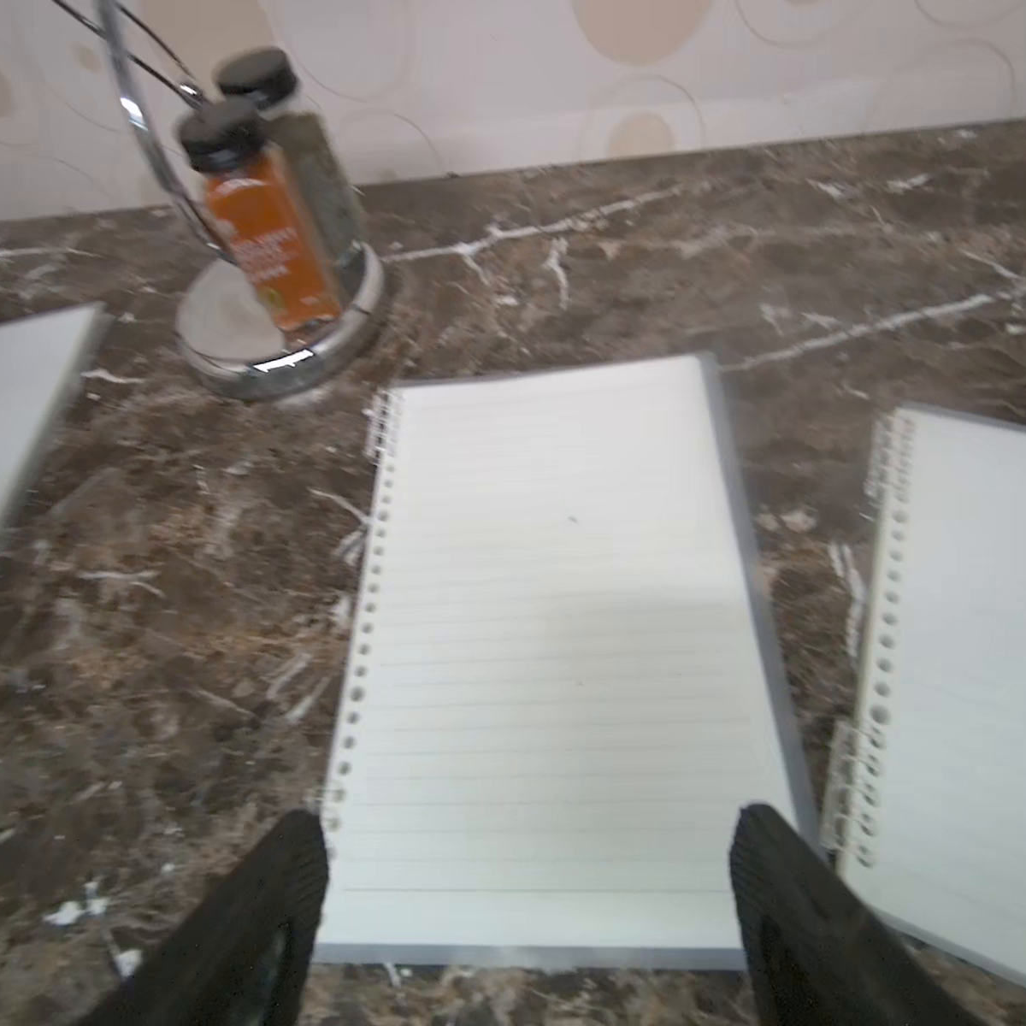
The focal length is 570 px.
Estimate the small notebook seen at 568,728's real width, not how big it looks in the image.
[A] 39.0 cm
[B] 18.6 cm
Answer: [B]
